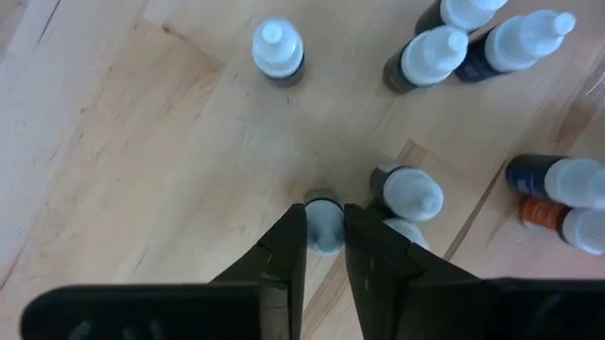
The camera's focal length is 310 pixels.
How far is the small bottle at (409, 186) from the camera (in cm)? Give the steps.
Physical span ≈ 1.7 cm
Edge pixels: (390, 209), (423, 171)
Span in pixels = √((423 - 390)² + (209 - 171)²) = 50 px
Distance from the camera = focal length × physical span / span in pixels = 310 × 1.7 / 50 = 10.5 cm
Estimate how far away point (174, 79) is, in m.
0.138
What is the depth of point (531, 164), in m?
0.127
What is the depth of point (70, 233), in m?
0.145
